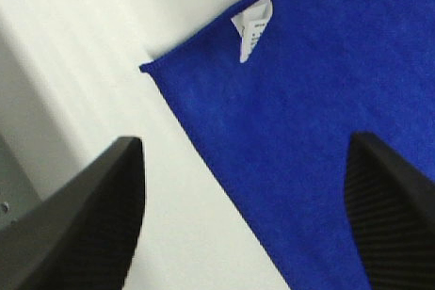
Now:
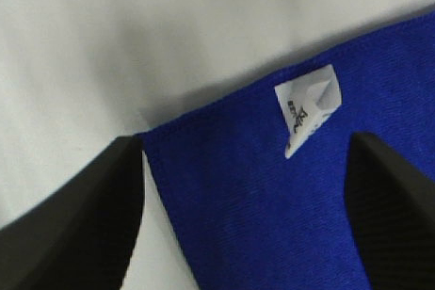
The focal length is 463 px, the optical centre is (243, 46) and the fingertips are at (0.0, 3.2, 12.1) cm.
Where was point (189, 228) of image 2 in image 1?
[195, 130]
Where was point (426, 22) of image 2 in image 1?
out of view
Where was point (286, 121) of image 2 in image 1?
[242, 40]
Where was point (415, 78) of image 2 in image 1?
out of view
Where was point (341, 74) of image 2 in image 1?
[276, 0]
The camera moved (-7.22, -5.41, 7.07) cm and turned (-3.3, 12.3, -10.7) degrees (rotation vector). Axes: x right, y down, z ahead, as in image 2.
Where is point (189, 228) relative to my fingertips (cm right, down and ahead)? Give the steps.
Match in image 1: (195, 130)
Lens distortion: small
Corrected for the turn = (195, 130) rotated by (3.3, -12.3, 10.7) degrees = (79, 86)
Parallax in y = 86 - 228 = -142 px
Pixels from centre = 86 - 46 = 40 px
Depth = (focal length * move down - pixels from centre * move ahead) / parallax = (463 * (-5.41) - 40 * 7.07) / (-142) = (-2504.83 - 282.8) / (-142) = -2787.63 / (-142) = 19.6 cm
Right of the camera = (x - centre x) * depth / focal length = (189 - 243) * 19.6 / 463 = -2.3 cm
Down from the camera = (y - centre y) * depth / focal length = (228 - 46) * 19.6 / 463 = 7.7 cm
Offset = (right, down, depth) - fingertips = (-2.3, 7.7, 19.6) - (0.0, 3.2, 12.1) = (-2.3, 4.5, 7.5) cm
If I closed now, would that point be between the fingertips? no
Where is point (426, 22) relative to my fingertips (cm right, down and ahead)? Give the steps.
Match in image 1: out of view, so can't triangulate
Estimated depth ≈ 19.3 cm
Right of the camera = (x - centre x) * depth / focal length = (426 - 243) * 19.3 / 463 = 7.6 cm
Down from the camera = (y - centre y) * depth / focal length = (22 - 46) * 19.3 / 463 = -1.0 cm
Offset = (right, down, depth) - fingertips = (7.6, -1.0, 19.3) - (0.0, 3.2, 12.1) = (7.6, -4.2, 7.2) cm
If I closed now, would that point be between the fingertips? no
